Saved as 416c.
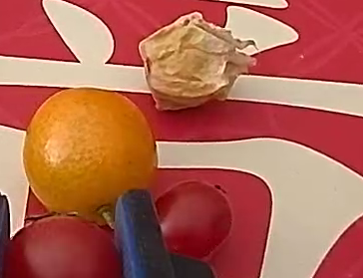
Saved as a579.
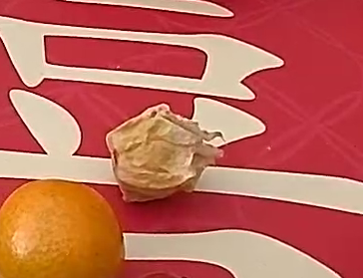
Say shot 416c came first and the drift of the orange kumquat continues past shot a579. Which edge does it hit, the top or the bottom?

the bottom

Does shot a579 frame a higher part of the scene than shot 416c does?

yes

